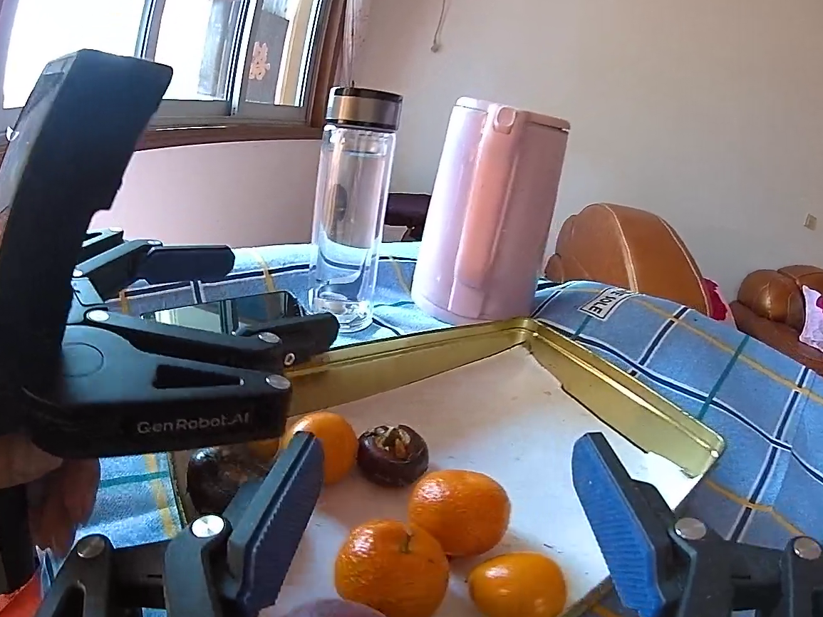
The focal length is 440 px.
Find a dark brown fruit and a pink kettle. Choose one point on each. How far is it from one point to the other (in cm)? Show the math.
Dark brown fruit: at (391, 452), depth: about 22.6 cm
Pink kettle: at (502, 156), depth: about 32.9 cm
Offset across the image: about 21.5 cm
Depth offset = 32.9 - 22.6 = 10.3 cm
Total distance = sqrt(offset across the image^2 + depth offset^2) = sqrt(21.5^2 + 10.3^2) = 23.8 cm
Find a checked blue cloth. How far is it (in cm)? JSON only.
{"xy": [811, 462], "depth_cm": 26.7}
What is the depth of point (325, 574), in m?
0.17
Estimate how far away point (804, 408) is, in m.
0.30
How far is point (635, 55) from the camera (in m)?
1.95
